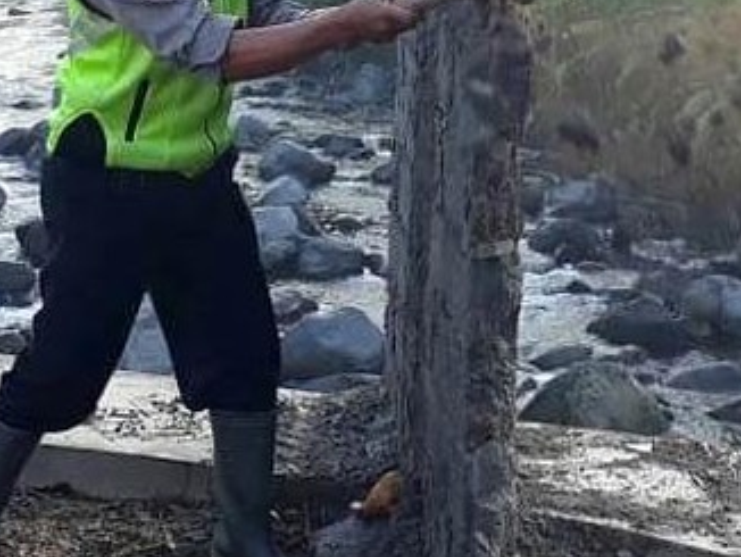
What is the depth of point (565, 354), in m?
9.703
